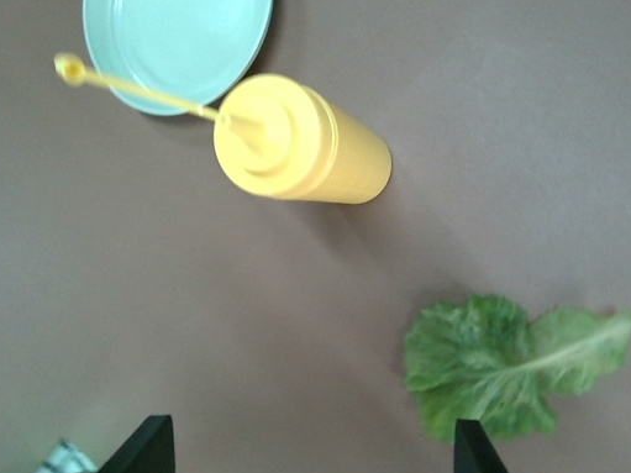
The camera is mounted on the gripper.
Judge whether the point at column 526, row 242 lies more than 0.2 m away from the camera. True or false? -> True
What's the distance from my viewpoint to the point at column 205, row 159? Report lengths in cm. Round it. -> About 46 cm
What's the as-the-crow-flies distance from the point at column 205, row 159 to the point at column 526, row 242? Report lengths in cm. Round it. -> About 29 cm
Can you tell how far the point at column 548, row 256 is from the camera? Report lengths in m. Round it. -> About 0.35 m
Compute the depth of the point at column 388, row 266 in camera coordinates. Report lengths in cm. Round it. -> About 39 cm
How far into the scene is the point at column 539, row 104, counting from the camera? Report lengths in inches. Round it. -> About 14 in
